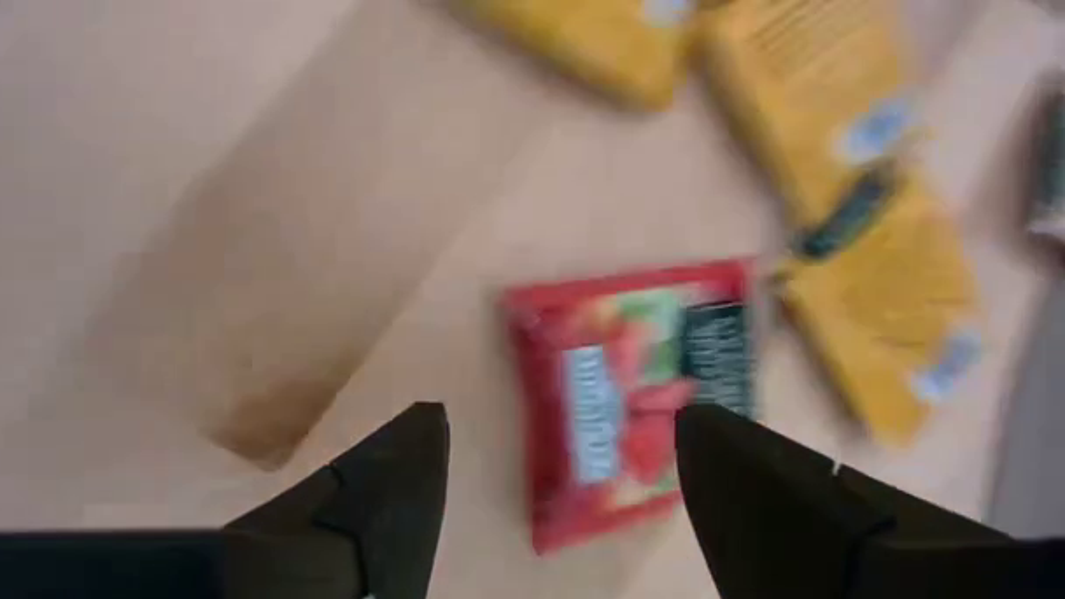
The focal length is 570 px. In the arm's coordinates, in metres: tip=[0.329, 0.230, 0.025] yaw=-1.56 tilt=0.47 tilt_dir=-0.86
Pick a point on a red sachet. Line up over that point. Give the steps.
Red sachet: pixel (634, 401)
Going straight down, the gripper lands at: (518, 393)
Offset right in the image: about 0.028 m
Offset up in the image: about -0.003 m
Image right, in the arm's axes = (cos(yaw), sin(yaw)) = (cos(-1.56), sin(-1.56)) = (0.011, -1.000)
Image up, in the arm's axes = (-sin(yaw), cos(yaw)) = (1.000, 0.011)
Move = offset right * image right + offset up * image up = 0.028 * (0.011, -1.000) + (-0.003) * (1.000, 0.011) = (-0.003, -0.028) m
Target = tip + move = (0.329, 0.230) + (-0.003, -0.028) = (0.326, 0.202) m
Distance to move = sqrt((-0.003)^2 + (-0.028)^2) = 0.028 m
Lined up before moving (within 0.02 m)? 0.028 >= 0.02, so no
